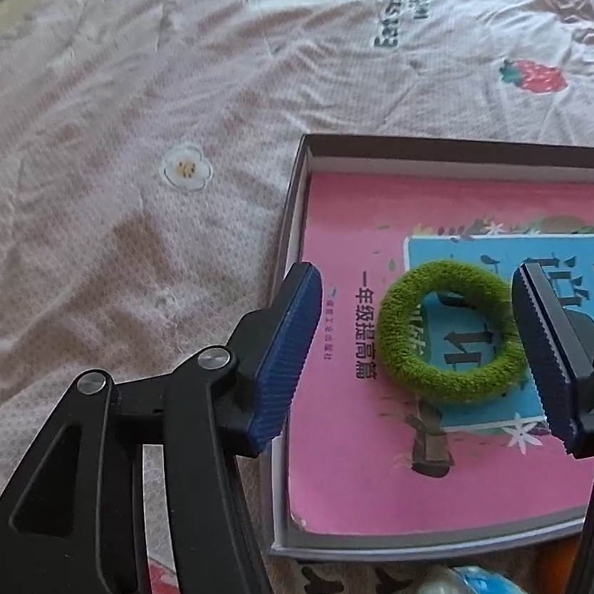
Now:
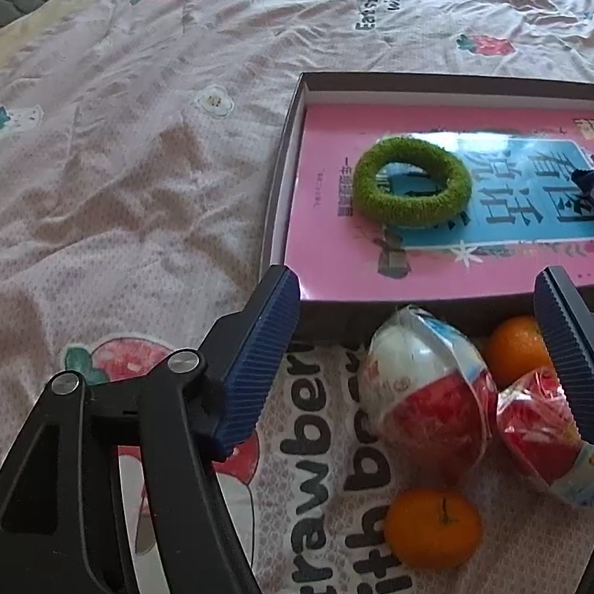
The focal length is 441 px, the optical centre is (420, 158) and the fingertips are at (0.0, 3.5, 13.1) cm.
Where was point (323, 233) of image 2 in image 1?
[337, 404]
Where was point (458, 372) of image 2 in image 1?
out of view
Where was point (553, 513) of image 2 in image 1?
out of view
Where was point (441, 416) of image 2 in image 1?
out of view
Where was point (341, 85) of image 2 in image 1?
[356, 150]
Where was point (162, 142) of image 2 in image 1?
[118, 240]
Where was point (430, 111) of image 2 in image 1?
[471, 188]
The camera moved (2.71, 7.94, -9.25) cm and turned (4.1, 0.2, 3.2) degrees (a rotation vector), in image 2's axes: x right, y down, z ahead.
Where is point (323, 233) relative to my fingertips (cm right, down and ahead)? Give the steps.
In image 1: (337, 404)
Lens distortion: too large to triangulate
Depth: about 25.5 cm
Right of the camera: about -5.8 cm
Down from the camera: about 4.5 cm
From the fingertips = (right, down, depth) - fingertips = (-5.8, 4.5, 25.5) - (0.0, 3.5, 13.1) = (-5.8, 1.0, 12.4) cm
Is that point where the fingertips would close? no
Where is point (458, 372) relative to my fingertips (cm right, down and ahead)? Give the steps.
In image 1: out of view, so can't triangulate
Depth: about 14.7 cm
Right of the camera: about 1.4 cm
Down from the camera: about 7.8 cm
From the fingertips = (right, down, depth) - fingertips = (1.4, 7.8, 14.7) - (0.0, 3.5, 13.1) = (1.4, 4.3, 1.6) cm
Is that point where the fingertips would close? no
